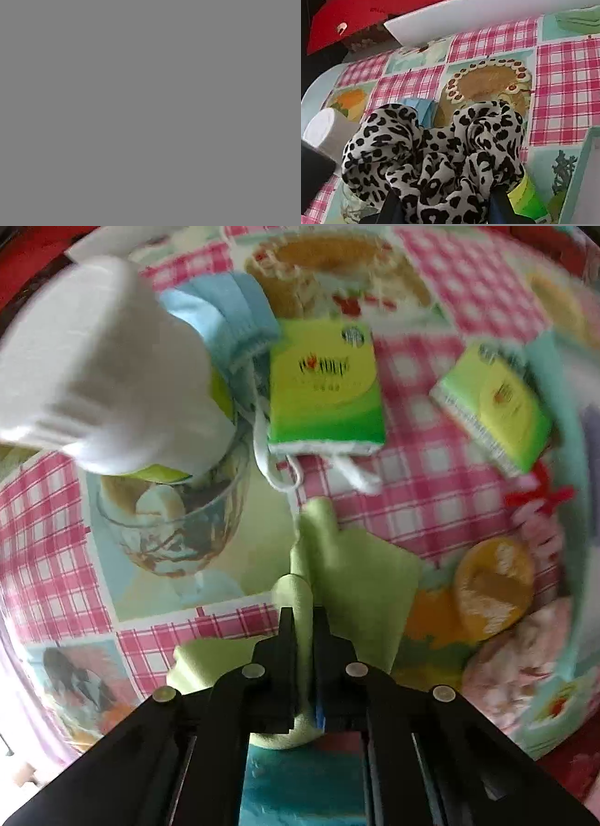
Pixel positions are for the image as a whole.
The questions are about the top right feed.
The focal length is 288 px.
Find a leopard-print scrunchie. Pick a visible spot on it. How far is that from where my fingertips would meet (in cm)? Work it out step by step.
Where the fingertips would meet: pixel (445, 196), depth ≈ 12.9 cm
Leopard-print scrunchie: pixel (433, 162), depth ≈ 11.9 cm
Forward = object depth − fingertip depth = 11.9 − 12.9 = -1.0 cm
Right of the fingertips ≈ -0.5 cm
Down from the fingertips ≈ -1.8 cm
Total distance = √(forward² + right² + down²) = √((-1.0)² + (-0.5)² + (-1.8)²) = 2.1 cm
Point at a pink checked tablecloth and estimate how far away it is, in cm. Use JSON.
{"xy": [592, 72], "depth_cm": 24.9}
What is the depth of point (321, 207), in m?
0.341
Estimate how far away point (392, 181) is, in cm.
11.4
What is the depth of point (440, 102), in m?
0.339
